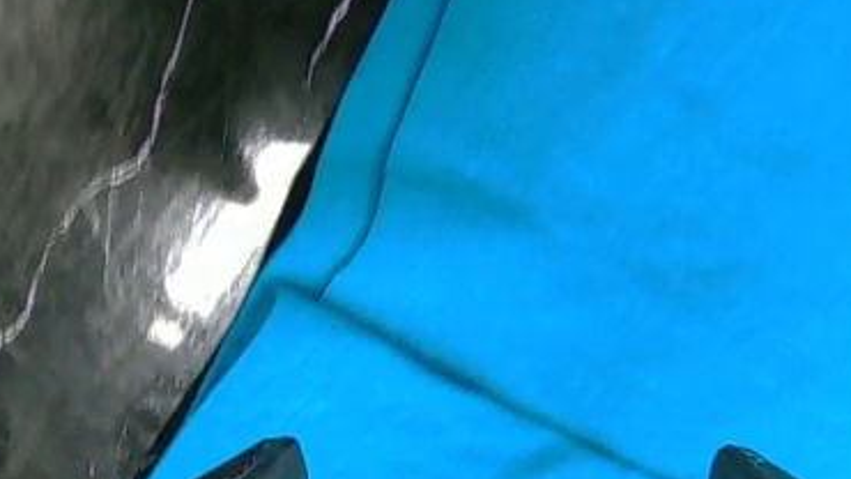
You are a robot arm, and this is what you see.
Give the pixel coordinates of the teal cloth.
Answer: (744, 203)
